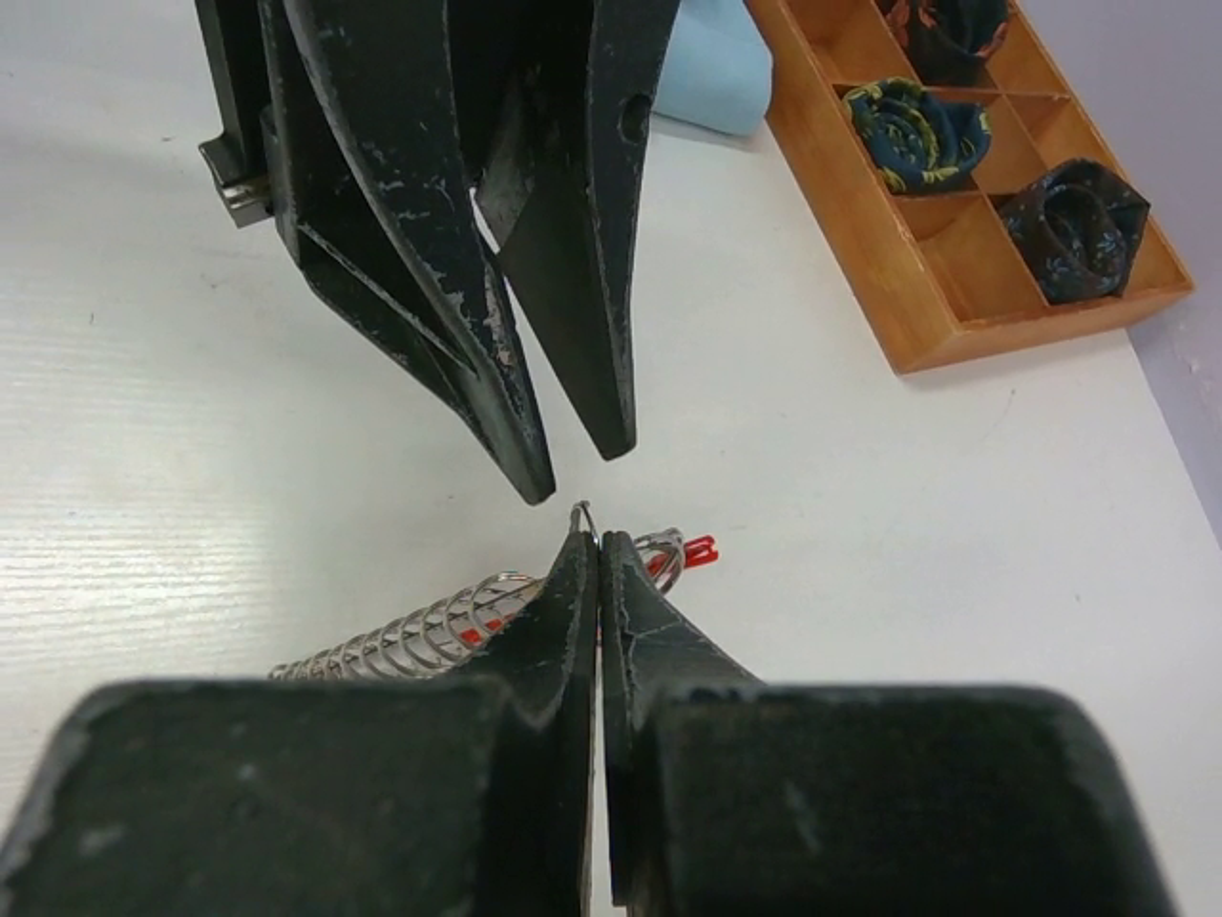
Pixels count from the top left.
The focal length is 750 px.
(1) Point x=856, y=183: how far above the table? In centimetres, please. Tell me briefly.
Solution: It's 3.6 centimeters up.
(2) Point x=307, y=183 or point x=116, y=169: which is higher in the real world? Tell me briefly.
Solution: It's point x=307, y=183.
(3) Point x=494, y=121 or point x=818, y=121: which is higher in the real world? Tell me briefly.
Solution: Point x=494, y=121 is higher.
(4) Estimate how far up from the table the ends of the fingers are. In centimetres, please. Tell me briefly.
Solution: I'd estimate 15.3 centimeters.
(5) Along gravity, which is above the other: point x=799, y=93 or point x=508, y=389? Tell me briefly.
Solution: It's point x=508, y=389.
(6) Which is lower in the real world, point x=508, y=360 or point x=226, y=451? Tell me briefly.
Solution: It's point x=226, y=451.
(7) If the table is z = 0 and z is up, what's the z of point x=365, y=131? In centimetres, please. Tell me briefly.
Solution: It's 20.1 centimeters up.
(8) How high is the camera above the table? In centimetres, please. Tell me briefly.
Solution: The camera is at 28.7 centimeters.
